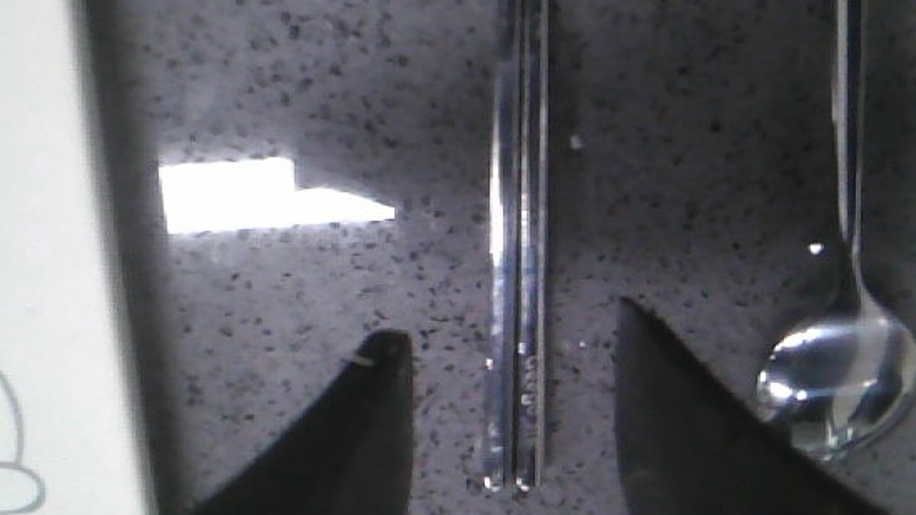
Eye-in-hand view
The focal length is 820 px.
From the camera's point of view, which way should the gripper move to reach the spoon at 839,375, left or right? Answer: Right.
When the spoon at 839,375 is dragged toward the photo's centre, which side of it trails, left or right? Answer: Right.
